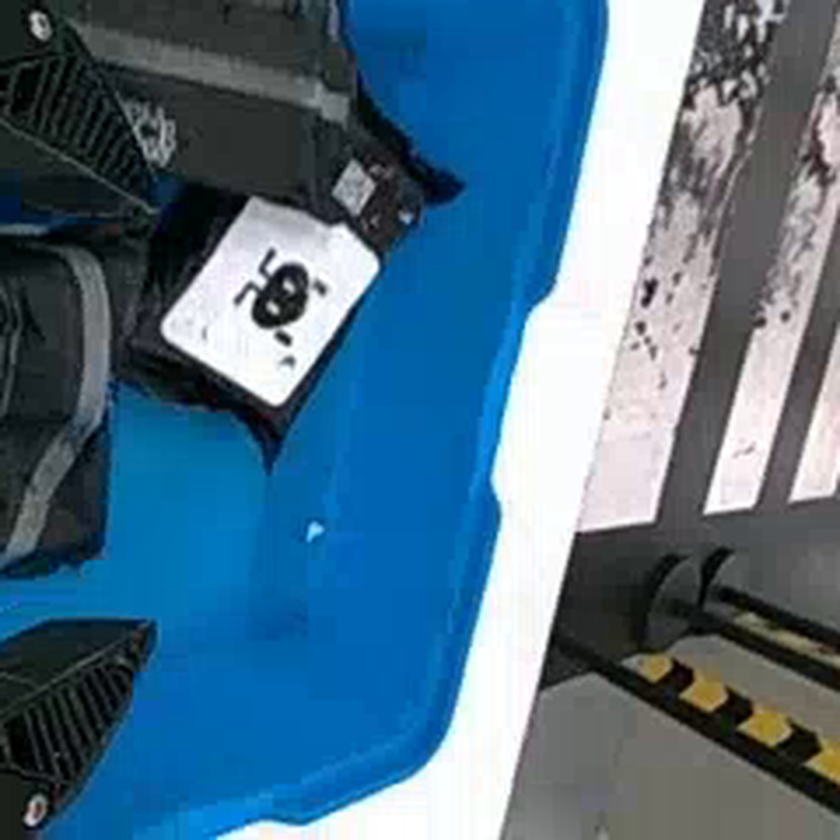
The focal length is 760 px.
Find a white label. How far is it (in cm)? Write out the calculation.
Location: (260, 313)
Edge pixels: (218, 372), (320, 226)
Apparent span = √((320 - 218)² + (372 - 226)²) = 178 px
Actual span ≈ 6.0 cm
Depth = focal length · actual span / apparent span = 760 · 6.0 / 178 = 25.6 cm
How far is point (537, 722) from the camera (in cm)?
205.0
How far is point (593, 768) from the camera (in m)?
2.33
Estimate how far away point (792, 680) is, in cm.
236.1
